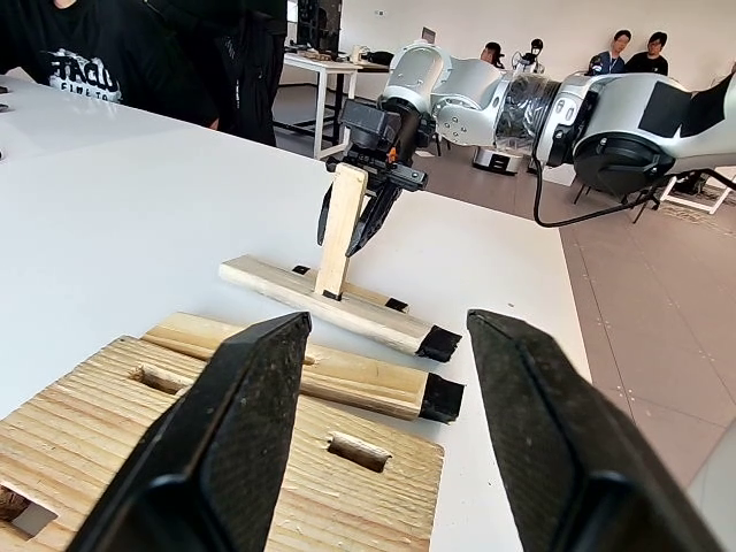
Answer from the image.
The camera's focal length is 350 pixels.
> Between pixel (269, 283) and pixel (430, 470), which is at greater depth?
pixel (269, 283)
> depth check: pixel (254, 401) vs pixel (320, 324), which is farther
pixel (320, 324)
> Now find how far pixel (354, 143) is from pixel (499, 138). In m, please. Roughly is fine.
0.14
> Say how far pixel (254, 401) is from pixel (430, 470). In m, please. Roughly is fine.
0.16
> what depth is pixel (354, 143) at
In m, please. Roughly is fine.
0.28
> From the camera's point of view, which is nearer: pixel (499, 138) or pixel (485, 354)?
pixel (485, 354)
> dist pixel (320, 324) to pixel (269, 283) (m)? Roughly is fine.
0.06
